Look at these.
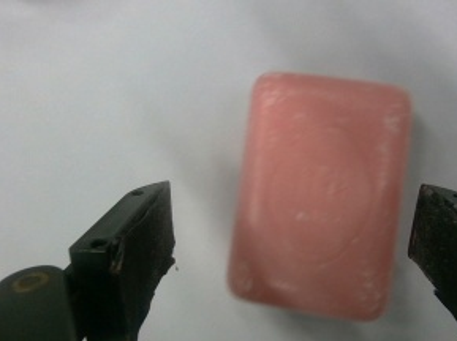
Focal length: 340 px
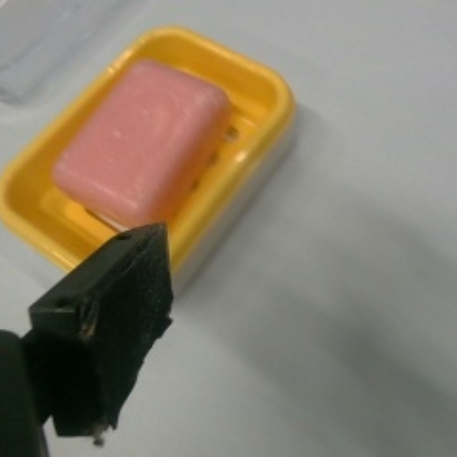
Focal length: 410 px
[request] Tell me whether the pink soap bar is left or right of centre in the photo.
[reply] left
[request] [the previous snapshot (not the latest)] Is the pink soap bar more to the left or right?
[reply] right
